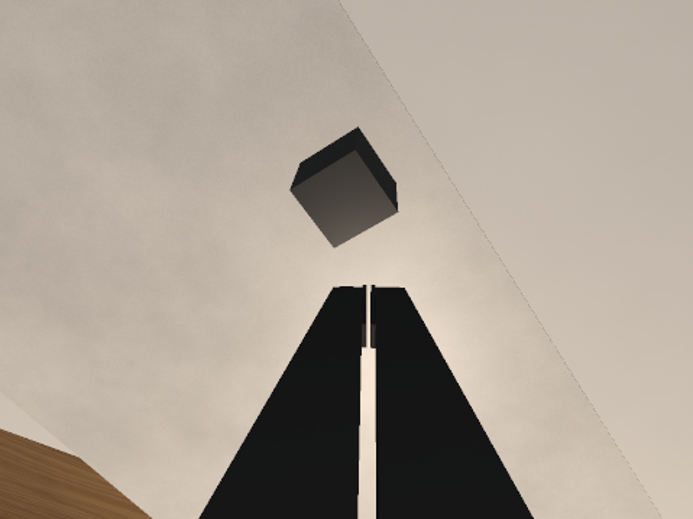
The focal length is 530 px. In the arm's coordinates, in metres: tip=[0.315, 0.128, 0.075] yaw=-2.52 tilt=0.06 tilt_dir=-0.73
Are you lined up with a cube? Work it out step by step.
Cube: at (345, 188)
Going straight down, the gripper lands at: (371, 212)
Offset right in the image ≈ -0.009 m
Offset up in the image ≈ 0.009 m
Image right, in the arm's axes = (cos(yaw), sin(yaw)) = (cos(-2.52), sin(-2.52)) = (-0.813, -0.582)
Image up, in the arm's axes = (-sin(yaw), cos(yaw)) = (0.582, -0.813)
Move = offset right × image right + offset up × image up = -0.009 × (-0.813, -0.582) + 0.009 × (0.582, -0.813) = (0.013, -0.002) m
New position = tip + move = (0.315, 0.128) + (0.013, -0.002) = (0.328, 0.126) m
Distance to move = √(0.013² + (-0.002)²) = 0.013 m
Lined up (within 0.02 m)? 0.013 < 0.02, so yes
